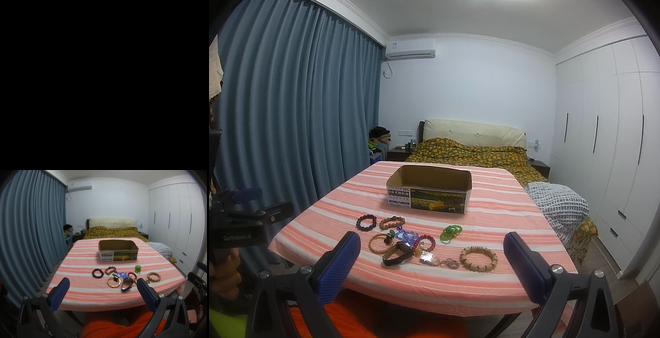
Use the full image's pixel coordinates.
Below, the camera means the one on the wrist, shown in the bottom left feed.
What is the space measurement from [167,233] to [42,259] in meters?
3.163

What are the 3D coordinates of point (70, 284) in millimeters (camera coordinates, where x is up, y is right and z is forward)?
(-150, -167, 365)

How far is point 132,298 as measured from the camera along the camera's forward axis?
29.3cm

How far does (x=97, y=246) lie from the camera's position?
80.8 cm

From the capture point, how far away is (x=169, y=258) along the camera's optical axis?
94.7cm

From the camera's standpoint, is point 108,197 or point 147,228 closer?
point 108,197

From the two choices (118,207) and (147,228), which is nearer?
(118,207)

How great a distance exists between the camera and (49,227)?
4.630ft

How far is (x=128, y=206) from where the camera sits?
234.4 centimetres

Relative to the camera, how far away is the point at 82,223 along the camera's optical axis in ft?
8.448

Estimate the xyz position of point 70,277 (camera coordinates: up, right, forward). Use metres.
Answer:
(-0.123, -0.185, 0.416)

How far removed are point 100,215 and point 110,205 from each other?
1.688ft

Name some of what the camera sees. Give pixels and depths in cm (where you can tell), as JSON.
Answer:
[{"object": "dark bead bracelet", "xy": [98, 273]}, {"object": "gold bangle", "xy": [114, 282]}, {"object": "orange garment", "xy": [116, 325]}, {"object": "pink-striped table", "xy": [80, 260], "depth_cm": 57.1}, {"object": "brown bead bracelet", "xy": [110, 270]}, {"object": "open cardboard box", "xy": [118, 250]}]

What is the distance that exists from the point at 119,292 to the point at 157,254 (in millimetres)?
560

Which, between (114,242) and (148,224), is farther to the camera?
(148,224)

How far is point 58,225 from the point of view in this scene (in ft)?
5.612

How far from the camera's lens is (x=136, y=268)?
469mm

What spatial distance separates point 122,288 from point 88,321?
24.2cm
